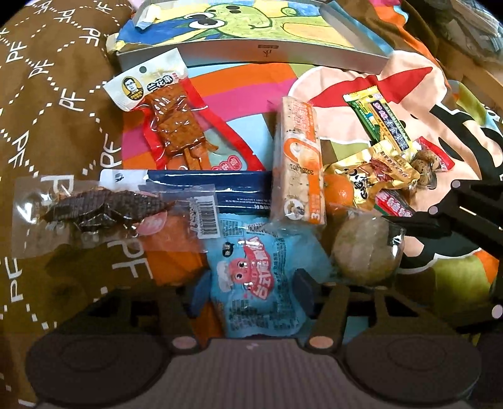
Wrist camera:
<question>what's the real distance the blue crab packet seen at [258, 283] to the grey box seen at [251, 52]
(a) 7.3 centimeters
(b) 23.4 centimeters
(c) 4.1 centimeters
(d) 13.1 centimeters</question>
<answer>(b)</answer>
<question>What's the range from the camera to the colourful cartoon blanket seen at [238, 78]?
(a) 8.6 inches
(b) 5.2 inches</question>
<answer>(a)</answer>
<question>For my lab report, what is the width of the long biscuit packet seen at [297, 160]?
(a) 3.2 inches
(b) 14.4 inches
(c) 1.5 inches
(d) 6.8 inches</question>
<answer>(c)</answer>
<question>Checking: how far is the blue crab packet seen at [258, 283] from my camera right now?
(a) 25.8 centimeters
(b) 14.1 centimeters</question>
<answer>(b)</answer>
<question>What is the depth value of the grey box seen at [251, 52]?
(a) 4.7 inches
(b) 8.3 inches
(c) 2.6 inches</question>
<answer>(b)</answer>
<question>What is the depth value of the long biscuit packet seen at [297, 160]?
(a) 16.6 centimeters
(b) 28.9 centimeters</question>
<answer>(a)</answer>
